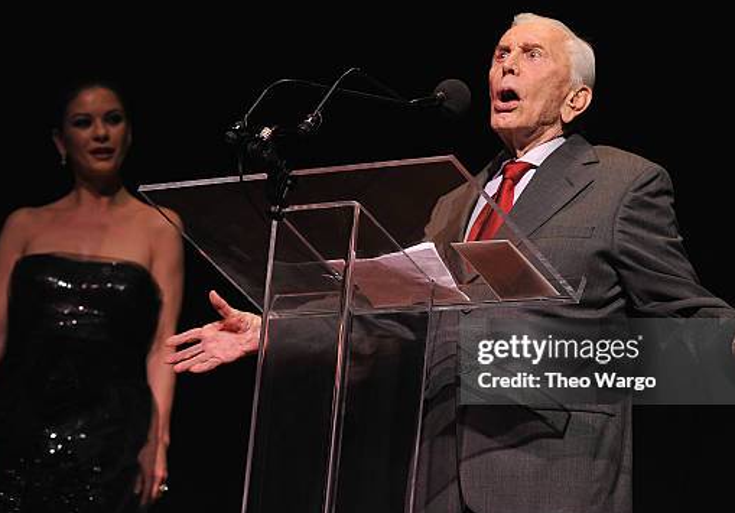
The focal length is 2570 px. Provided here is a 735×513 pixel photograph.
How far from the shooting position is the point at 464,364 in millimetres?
4507

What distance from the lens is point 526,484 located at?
4.51 m

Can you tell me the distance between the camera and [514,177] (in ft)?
17.2

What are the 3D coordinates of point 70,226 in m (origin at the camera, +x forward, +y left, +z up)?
(8.30, 0.96, 0.10)

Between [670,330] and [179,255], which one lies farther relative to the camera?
[179,255]

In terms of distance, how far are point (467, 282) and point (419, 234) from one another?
20 centimetres

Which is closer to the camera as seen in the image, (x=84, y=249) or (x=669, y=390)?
(x=669, y=390)

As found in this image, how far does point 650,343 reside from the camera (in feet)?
16.2

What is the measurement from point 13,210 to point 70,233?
0.21 metres

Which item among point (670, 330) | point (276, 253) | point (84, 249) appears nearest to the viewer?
point (276, 253)

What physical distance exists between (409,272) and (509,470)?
1.85ft

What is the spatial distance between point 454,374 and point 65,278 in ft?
12.1

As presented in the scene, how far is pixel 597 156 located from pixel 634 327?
41 cm

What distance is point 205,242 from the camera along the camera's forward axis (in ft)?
14.2

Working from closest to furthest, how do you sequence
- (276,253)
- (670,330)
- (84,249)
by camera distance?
(276,253), (670,330), (84,249)

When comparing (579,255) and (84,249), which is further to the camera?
(84,249)

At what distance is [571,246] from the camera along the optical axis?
4.80 meters

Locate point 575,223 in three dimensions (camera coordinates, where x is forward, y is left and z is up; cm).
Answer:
(486, -39, 6)

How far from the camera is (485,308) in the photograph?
4.39 m

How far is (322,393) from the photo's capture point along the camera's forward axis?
391cm

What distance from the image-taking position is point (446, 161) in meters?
3.65

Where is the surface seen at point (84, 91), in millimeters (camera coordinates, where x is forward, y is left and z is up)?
(8404, 926, 539)

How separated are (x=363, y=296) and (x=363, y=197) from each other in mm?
337
